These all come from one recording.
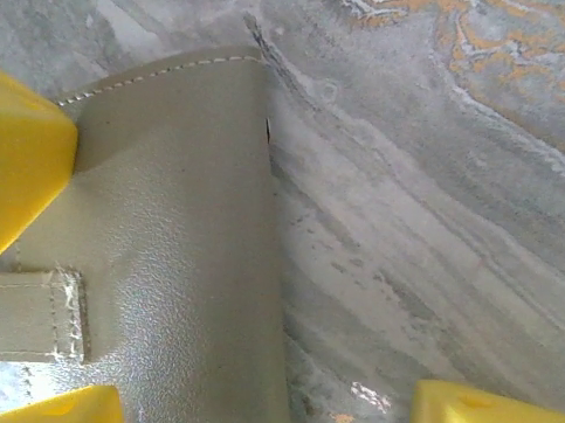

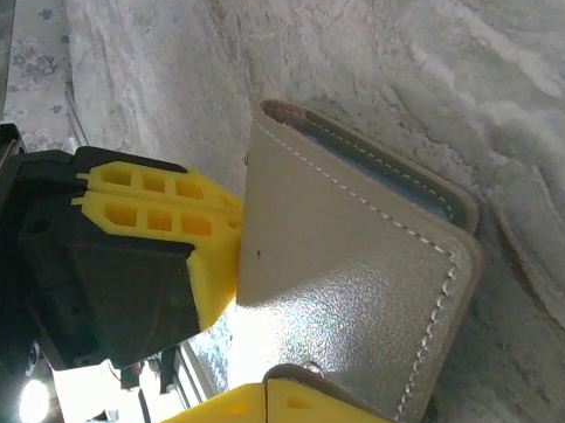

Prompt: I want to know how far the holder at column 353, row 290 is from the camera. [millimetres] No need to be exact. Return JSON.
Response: {"estimate_mm": 95}

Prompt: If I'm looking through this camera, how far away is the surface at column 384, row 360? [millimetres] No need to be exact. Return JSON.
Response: {"estimate_mm": 91}

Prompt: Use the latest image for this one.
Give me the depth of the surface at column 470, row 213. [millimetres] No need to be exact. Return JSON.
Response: {"estimate_mm": 87}

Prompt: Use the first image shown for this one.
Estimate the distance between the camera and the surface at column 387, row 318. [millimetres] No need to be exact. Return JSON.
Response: {"estimate_mm": 95}

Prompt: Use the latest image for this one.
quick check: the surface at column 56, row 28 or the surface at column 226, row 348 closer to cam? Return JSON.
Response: {"estimate": "surface at column 226, row 348"}

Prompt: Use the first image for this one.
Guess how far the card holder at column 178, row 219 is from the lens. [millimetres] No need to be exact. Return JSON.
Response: {"estimate_mm": 95}

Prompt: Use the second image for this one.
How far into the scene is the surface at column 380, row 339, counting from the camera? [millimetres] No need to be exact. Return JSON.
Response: {"estimate_mm": 91}

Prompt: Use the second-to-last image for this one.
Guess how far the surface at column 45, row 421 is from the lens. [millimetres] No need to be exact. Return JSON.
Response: {"estimate_mm": 72}

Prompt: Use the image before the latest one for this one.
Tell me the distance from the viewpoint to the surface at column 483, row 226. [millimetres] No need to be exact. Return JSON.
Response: {"estimate_mm": 87}

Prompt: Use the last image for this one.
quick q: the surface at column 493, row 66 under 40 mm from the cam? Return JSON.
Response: {"estimate": false}

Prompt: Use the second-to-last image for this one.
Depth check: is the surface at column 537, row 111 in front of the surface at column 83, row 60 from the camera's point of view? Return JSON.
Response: {"estimate": true}

